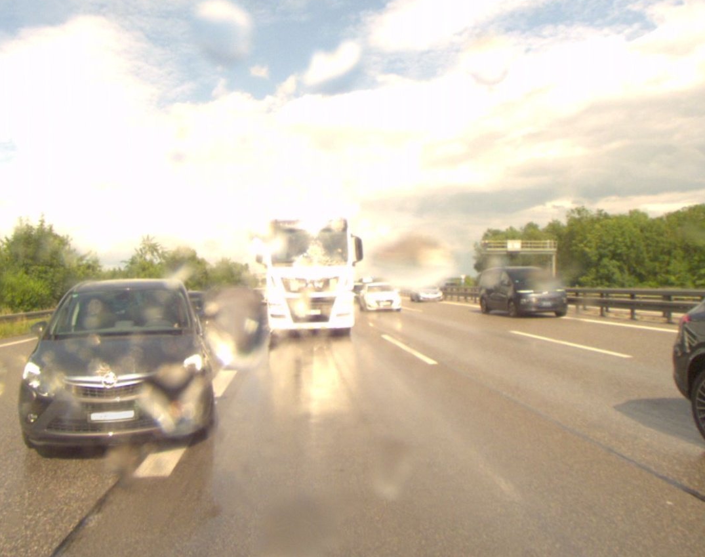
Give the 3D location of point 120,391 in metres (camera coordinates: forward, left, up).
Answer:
(4.93, 2.01, -0.97)

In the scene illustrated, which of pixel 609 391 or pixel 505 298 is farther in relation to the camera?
pixel 505 298

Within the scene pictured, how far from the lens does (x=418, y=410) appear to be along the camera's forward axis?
7.61m

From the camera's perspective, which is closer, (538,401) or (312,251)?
(538,401)

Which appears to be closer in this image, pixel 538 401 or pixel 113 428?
pixel 113 428

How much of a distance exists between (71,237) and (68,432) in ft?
134

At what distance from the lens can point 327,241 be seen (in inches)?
728

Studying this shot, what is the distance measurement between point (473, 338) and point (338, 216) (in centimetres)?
502

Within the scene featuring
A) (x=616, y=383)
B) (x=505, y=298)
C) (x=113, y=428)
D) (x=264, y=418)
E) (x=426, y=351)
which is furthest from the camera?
(x=505, y=298)

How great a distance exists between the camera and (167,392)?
508 centimetres

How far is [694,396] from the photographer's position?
5.46 meters

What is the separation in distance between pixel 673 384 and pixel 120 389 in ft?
16.3

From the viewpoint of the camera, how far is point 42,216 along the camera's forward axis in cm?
3325

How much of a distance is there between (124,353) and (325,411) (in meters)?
2.94

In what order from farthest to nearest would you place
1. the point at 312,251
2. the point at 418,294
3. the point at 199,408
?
the point at 418,294, the point at 312,251, the point at 199,408

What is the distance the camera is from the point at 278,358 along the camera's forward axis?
16285mm

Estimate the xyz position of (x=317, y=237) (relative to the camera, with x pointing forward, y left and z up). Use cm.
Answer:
(1682, 107, 113)

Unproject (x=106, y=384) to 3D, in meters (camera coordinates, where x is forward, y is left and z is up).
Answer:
(4.97, 2.15, -0.91)

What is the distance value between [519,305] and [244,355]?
505 inches

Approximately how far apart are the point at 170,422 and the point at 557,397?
5.47 metres

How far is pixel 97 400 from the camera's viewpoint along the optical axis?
4836 millimetres

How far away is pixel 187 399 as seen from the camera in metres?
5.29

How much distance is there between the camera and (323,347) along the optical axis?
16.6 m
